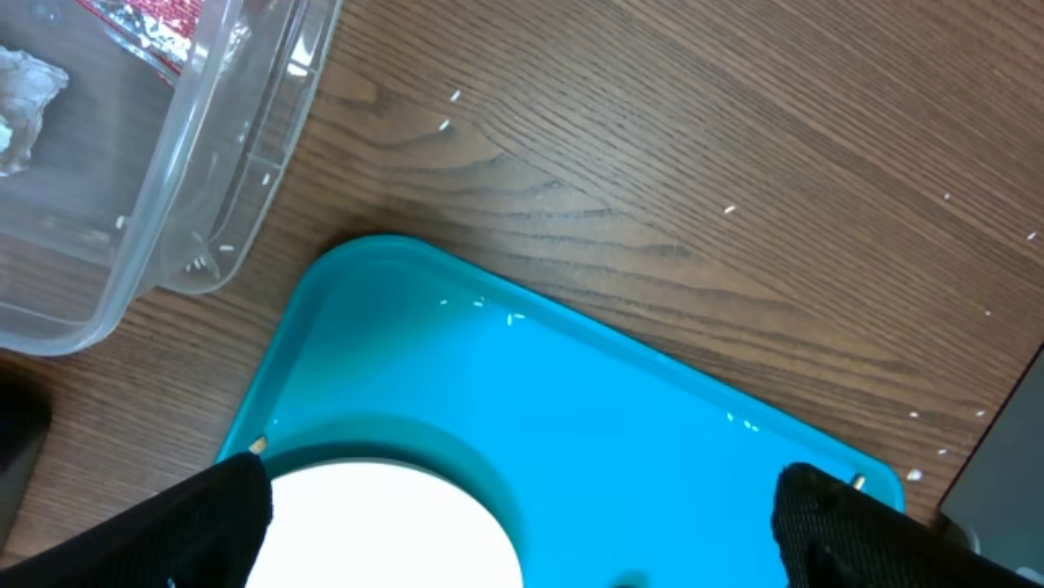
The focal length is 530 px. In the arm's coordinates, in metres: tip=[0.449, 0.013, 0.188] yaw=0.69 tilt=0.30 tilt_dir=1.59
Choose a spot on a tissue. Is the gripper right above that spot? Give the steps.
Tissue: pixel (35, 80)
Spot straight below the gripper: (453, 283)
Error right in the picture ≈ -0.171 m
Error up in the picture ≈ 0.091 m
Picture right, in the arm's axes = (cos(yaw), sin(yaw)) = (cos(0.69), sin(0.69)) = (0.771, 0.637)
Picture up, in the arm's axes = (-sin(yaw), cos(yaw)) = (-0.637, 0.771)
Move = error right × picture right + error up × picture up = -0.171 × (0.771, 0.637) + 0.091 × (-0.637, 0.771) = (-0.190, -0.039) m
Target = tip + move = (0.449, 0.013) + (-0.190, -0.039) = (0.259, -0.026) m
Distance to move = √((-0.190)² + (-0.039)²) = 0.194 m
Lined up (within 0.02 m)? 0.194 ≥ 0.02, so no
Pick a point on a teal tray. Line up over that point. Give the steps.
Teal tray: pixel (433, 369)
Spot straight below the gripper: (453, 283)
Error right in the picture ≈ -0.012 m
Error up in the picture ≈ -0.049 m
Picture right, in the arm's axes = (cos(yaw), sin(yaw)) = (cos(0.69), sin(0.69)) = (0.771, 0.637)
Picture up, in the arm's axes = (-sin(yaw), cos(yaw)) = (-0.637, 0.771)
Move = error right × picture right + error up × picture up = -0.012 × (0.771, 0.637) + (-0.049) × (-0.637, 0.771) = (0.022, -0.045) m
Target = tip + move = (0.449, 0.013) + (0.022, -0.045) = (0.471, -0.032) m
Distance to move = √(0.022² + (-0.045)²) = 0.050 m
Already lined up (within 0.02 m)? 0.050 ≥ 0.02, so no
